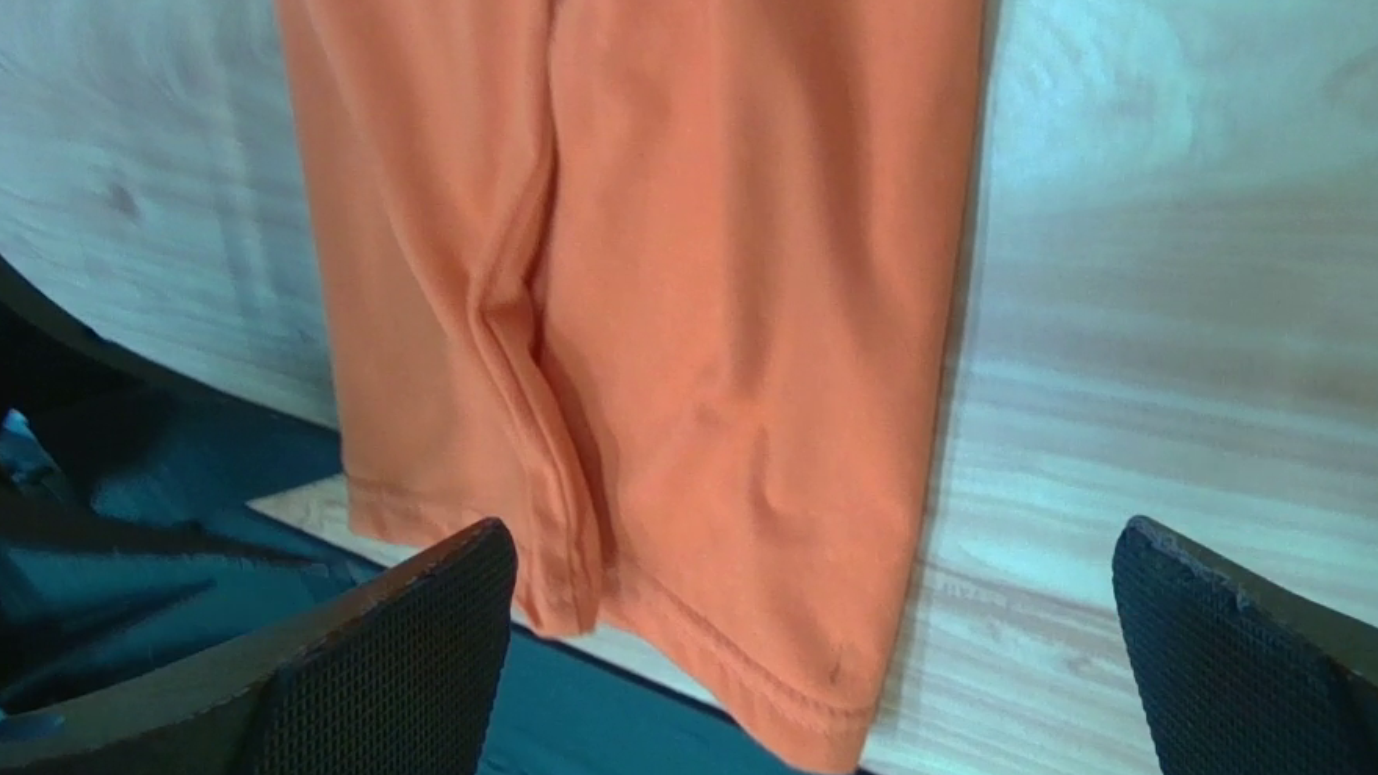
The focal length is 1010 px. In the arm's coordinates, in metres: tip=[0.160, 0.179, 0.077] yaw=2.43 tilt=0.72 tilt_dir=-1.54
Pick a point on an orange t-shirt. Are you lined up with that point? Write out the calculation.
Orange t-shirt: pixel (631, 43)
Spot straight below the gripper: (997, 386)
Error right in the picture ≈ -0.088 m
Error up in the picture ≈ 0.065 m
Picture right, in the arm's axes = (cos(yaw), sin(yaw)) = (cos(2.43), sin(2.43)) = (-0.757, 0.653)
Picture up, in the arm's axes = (-sin(yaw), cos(yaw)) = (-0.653, -0.757)
Move = error right * picture right + error up * picture up = -0.088 * (-0.757, 0.653) + 0.065 * (-0.653, -0.757) = (0.024, -0.107) m
Target = tip + move = (0.160, 0.179) + (0.024, -0.107) = (0.184, 0.072) m
Distance to move = sqrt(0.024^2 + (-0.107)^2) = 0.110 m
Lined up (within 0.02 m)? 0.110 >= 0.02, so no
